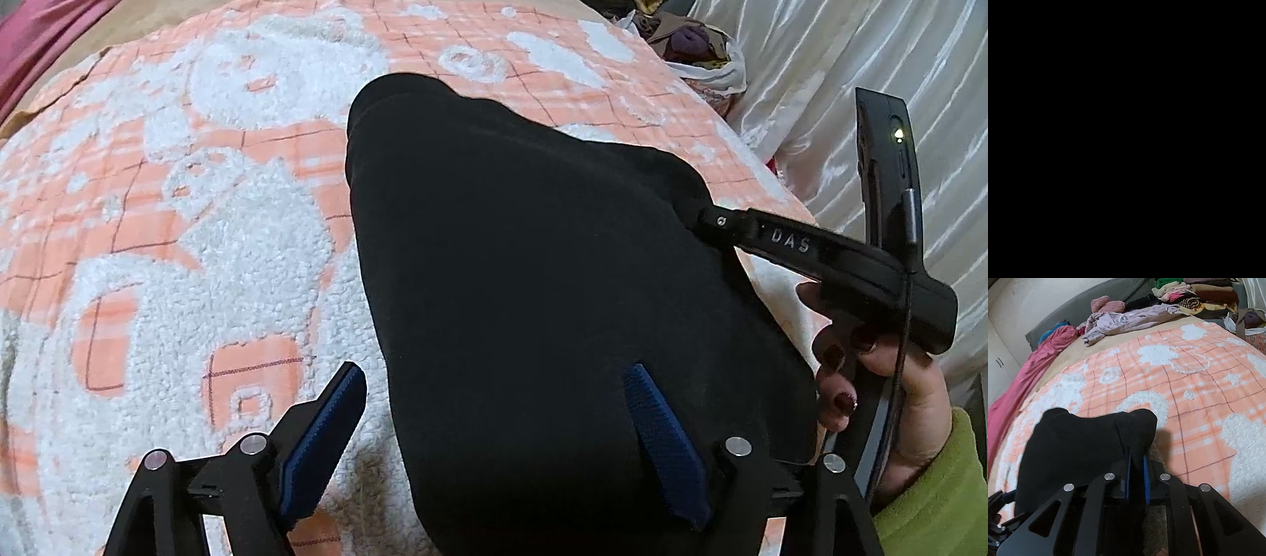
In this picture, how far from the camera is the point at column 1084, row 408, in meters? Answer: 0.263 m.
Which has more distance from the camera: the point at column 1179, row 346 or the crumpled lilac garment near column 1129, row 320? Answer: The crumpled lilac garment near column 1129, row 320.
I want to know how far the point at column 1043, row 451 is from the camera. Give it in meters. Answer: 0.151 m.
Which is more close to camera, the point at column 1115, row 342 or the point at column 1124, row 471? Answer: The point at column 1124, row 471.
I want to know how far the point at column 1124, row 477 is from the camera. Give it in meters. Answer: 0.081 m.
distance the crumpled lilac garment near column 1129, row 320 and the point at column 1163, row 522
Give it in meters. Answer: 0.739 m.
From the camera, how far is the point at column 1163, row 522, in meters? Answer: 0.091 m.
If I drew a straight line from the point at column 1179, row 346 to the point at column 1043, row 451, how long would it be, in meters? Answer: 0.358 m.
